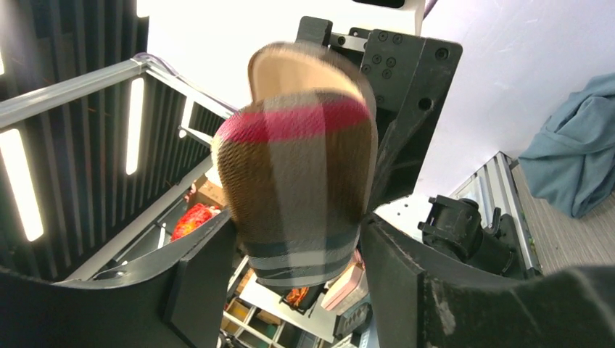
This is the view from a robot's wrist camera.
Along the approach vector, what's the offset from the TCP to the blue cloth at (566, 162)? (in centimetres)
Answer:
19.9 cm
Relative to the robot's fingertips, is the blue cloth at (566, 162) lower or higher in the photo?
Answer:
higher
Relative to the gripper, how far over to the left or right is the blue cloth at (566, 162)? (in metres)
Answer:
right 0.356 m
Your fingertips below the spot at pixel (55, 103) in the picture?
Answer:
yes
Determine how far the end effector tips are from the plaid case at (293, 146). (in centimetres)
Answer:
4.9 cm
